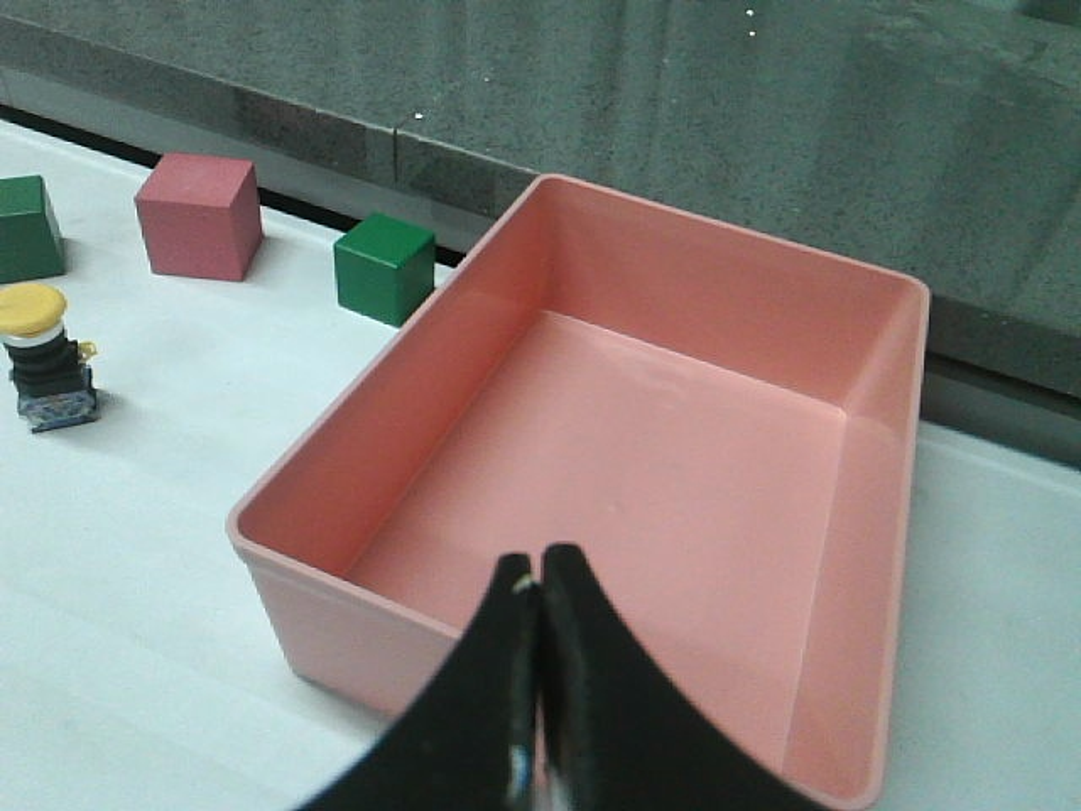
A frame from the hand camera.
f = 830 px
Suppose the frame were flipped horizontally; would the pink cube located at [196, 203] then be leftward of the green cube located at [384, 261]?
No

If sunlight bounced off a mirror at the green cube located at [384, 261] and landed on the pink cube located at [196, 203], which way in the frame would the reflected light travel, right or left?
Left

